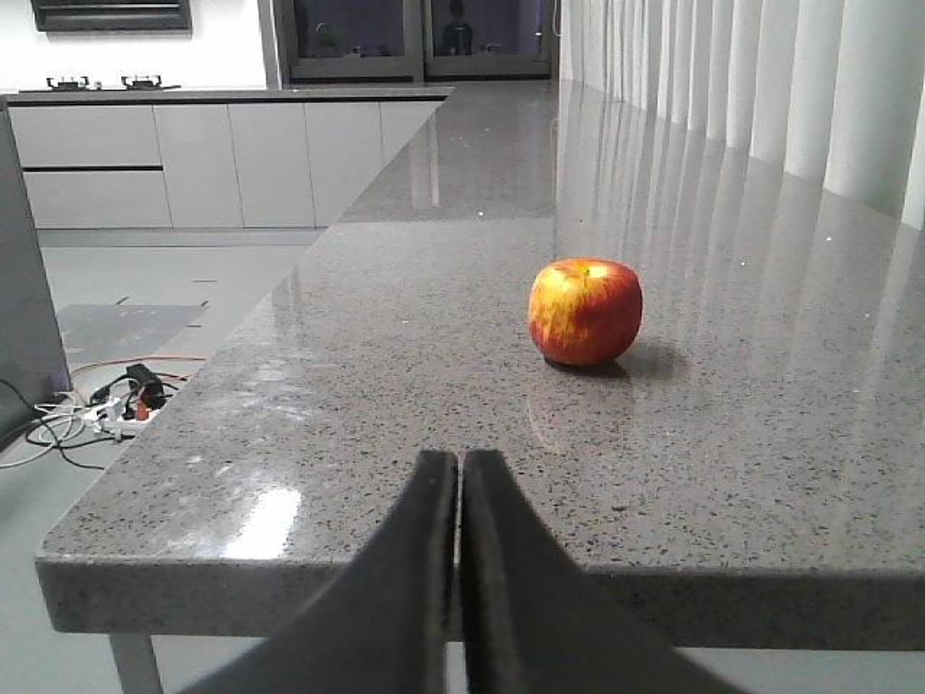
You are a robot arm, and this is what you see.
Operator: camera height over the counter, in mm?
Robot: It's 195 mm up.
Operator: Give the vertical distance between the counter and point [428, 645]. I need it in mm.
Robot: Its height is 142 mm.
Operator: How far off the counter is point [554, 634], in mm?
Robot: It's 141 mm up.
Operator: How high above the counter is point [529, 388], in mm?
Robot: Its height is 0 mm.
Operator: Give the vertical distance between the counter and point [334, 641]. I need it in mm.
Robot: Its height is 143 mm.
